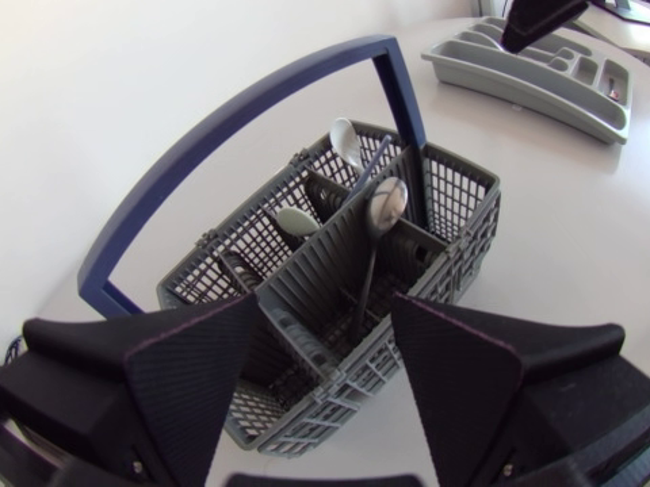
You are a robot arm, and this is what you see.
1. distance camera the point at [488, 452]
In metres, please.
0.048 metres
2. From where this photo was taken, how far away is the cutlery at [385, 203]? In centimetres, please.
19.3 centimetres
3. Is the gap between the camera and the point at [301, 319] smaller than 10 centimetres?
no
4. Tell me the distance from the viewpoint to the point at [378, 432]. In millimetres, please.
213 millimetres
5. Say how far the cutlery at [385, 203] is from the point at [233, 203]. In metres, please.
0.301 metres
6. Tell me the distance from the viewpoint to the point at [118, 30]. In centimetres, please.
36.7 centimetres
